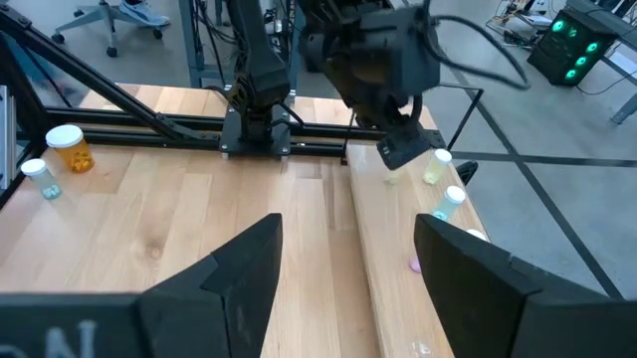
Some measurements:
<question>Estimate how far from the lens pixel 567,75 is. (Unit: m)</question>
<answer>around 2.788 m</answer>
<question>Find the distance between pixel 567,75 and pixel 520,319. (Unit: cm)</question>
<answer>around 360.0 cm</answer>
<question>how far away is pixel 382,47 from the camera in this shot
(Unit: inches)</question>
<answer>around 11.1 in</answer>
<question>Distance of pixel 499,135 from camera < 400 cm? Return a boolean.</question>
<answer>true</answer>
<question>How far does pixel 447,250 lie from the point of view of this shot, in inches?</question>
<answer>around 3.3 in</answer>
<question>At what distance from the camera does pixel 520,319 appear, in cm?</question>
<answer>around 5.8 cm</answer>
